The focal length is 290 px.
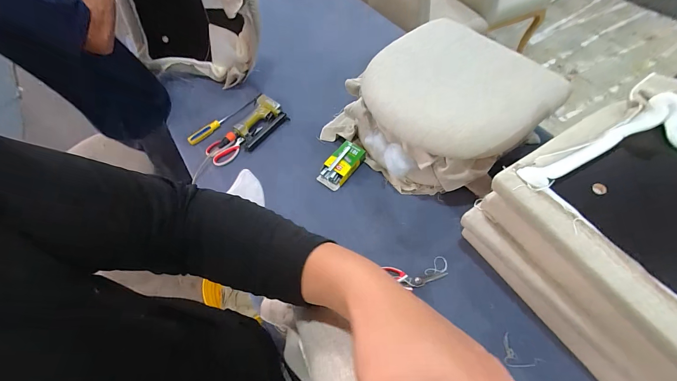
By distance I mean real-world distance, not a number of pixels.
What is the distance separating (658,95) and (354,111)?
61.8 centimetres

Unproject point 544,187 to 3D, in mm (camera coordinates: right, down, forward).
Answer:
(362, -6, 505)

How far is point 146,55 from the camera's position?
111.0 cm

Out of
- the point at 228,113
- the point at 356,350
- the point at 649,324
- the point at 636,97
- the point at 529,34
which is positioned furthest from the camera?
the point at 529,34

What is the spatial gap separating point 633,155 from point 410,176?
1.431 ft

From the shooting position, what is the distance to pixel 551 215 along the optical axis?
19.10 inches

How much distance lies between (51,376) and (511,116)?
84.7 centimetres

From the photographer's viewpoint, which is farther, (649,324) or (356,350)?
(649,324)

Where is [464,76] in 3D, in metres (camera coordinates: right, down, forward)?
(0.317, -0.286, 0.723)

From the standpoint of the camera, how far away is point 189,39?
3.497ft

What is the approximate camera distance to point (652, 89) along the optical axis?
21.05 inches

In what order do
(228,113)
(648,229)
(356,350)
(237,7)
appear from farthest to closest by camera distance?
(228,113) > (237,7) > (648,229) > (356,350)

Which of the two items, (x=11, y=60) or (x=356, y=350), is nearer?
(x=356, y=350)

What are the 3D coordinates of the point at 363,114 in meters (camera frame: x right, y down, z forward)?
(0.069, -0.212, 0.803)

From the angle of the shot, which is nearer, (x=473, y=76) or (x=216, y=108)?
(x=473, y=76)

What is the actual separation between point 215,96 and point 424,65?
0.77 metres

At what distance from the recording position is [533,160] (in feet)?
1.74

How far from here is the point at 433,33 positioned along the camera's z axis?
83.8cm

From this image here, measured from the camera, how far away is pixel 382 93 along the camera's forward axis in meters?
0.73

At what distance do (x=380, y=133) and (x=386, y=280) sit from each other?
0.60 metres

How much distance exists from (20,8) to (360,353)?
0.96 meters

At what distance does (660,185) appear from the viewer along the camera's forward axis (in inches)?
19.53

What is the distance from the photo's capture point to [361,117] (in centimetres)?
81.4
